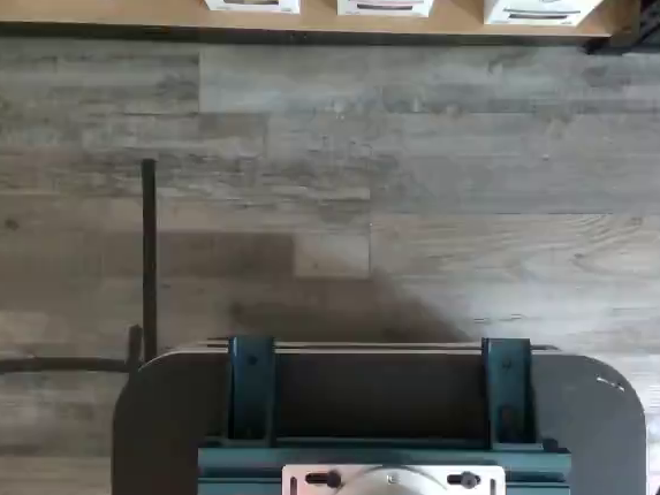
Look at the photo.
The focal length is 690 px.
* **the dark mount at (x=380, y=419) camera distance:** 25.1 inches
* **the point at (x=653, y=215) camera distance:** 38.9 inches
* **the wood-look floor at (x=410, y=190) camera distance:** 39.0 inches
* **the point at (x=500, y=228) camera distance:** 38.9 inches
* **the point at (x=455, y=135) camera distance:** 39.0 inches
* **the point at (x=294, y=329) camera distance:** 39.2 inches
